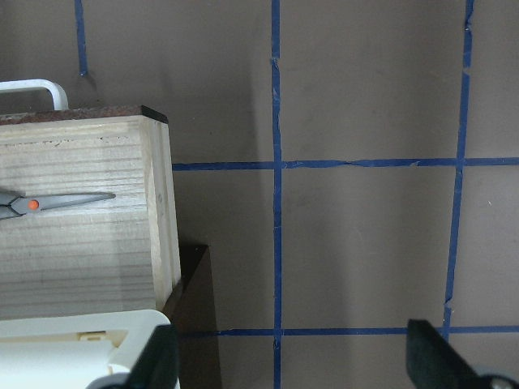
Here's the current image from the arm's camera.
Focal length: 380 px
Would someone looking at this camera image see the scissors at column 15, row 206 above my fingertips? Yes.
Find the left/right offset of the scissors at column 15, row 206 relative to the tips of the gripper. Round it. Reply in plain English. The lateral move that lines the hand up with the scissors at column 15, row 206 is 26 cm left.
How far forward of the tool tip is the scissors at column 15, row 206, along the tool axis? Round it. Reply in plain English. Along where the gripper points, the separation between its tips and the scissors at column 15, row 206 is 23 cm.
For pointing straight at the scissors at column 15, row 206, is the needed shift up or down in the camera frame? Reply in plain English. From the wrist cam's viewpoint, getting the tool on the scissors at column 15, row 206 means going up.
